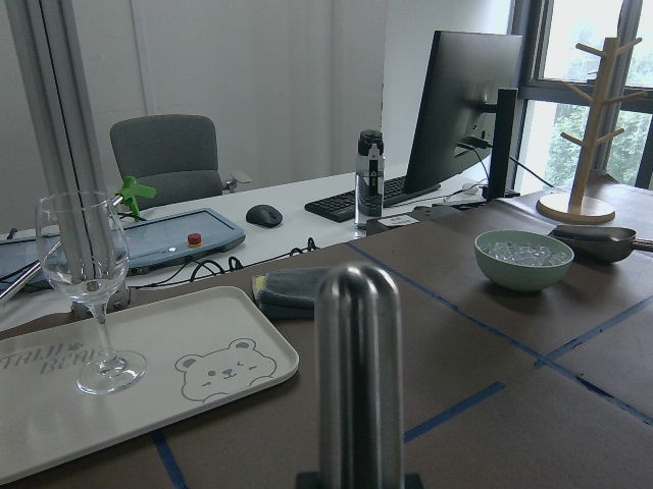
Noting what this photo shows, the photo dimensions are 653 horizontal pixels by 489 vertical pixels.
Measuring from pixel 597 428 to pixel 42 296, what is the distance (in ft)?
2.651

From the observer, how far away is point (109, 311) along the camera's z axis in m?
0.619

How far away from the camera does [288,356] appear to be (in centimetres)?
53.2

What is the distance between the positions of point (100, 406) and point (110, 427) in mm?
35

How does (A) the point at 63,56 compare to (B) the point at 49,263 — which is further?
(A) the point at 63,56

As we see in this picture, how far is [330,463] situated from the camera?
0.107 meters

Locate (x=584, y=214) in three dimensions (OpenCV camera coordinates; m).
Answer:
(0.513, -0.066, 0.947)

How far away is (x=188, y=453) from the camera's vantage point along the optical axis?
41.3cm

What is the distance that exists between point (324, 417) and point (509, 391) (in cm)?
43.4

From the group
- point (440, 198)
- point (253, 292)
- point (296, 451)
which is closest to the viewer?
point (296, 451)

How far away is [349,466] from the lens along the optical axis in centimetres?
10.4

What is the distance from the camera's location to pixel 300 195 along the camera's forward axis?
1.357 m

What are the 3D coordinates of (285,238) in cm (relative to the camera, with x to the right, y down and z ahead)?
(-9.4, -1.9, 106.1)

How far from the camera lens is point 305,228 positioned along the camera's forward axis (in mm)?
1113

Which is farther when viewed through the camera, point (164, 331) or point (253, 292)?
point (253, 292)

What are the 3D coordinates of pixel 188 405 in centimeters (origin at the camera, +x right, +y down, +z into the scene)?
(-13.5, 15.5, 46.3)

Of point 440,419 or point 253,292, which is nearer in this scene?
point 440,419

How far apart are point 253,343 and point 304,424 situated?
14.0cm

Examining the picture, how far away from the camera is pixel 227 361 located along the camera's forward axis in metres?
0.527

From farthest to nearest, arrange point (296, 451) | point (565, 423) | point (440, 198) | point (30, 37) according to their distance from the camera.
1. point (440, 198)
2. point (30, 37)
3. point (565, 423)
4. point (296, 451)

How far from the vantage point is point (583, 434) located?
431mm

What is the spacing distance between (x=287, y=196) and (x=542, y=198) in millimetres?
662

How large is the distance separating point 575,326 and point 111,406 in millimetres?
543
